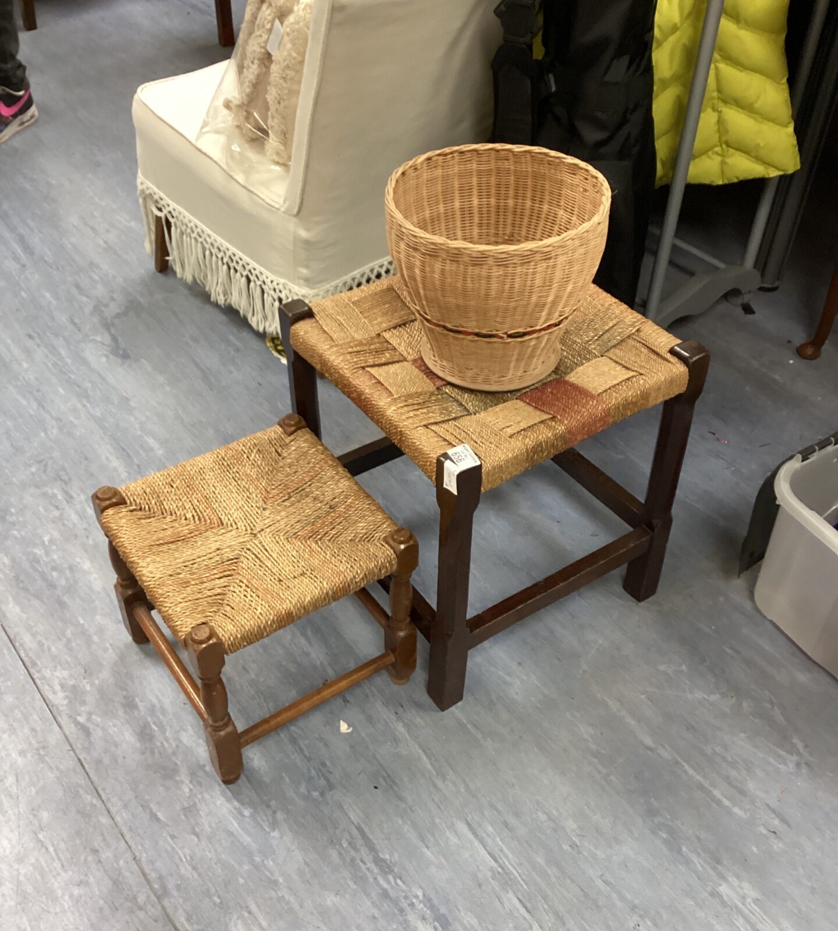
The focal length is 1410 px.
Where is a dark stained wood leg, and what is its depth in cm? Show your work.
Pixel: (668, 472)
Endpoints: (638, 600), (696, 344)
Size in pixels = sqrt((696 - 638)^2 + (600 - 344)^2) = 262 px
Physical size: about 32.7 cm
Depth = focal length * physical size / size in pixels = 1410 * 32.7 / 262 = 176.0 cm
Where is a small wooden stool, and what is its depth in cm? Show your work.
Pixel: (252, 565)
Endpoints: (116, 568), (417, 560)
Size in pixels = sqrt((417 - 116)^2 + (568 - 560)^2) = 301 px
Physical size: about 34.9 cm
Depth = focal length * physical size / size in pixels = 1410 * 34.9 / 301 = 163.5 cm
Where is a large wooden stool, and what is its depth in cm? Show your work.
Pixel: (504, 441)
Endpoints: (288, 359), (671, 505)
Size in pixels = sqrt((671 - 288)^2 + (505 - 359)^2) = 410 px
Physical size: about 47.9 cm
Depth = focal length * physical size / size in pixels = 1410 * 47.9 / 410 = 164.7 cm
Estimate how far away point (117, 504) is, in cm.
164.5
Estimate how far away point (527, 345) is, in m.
1.558
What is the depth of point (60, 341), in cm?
237.1
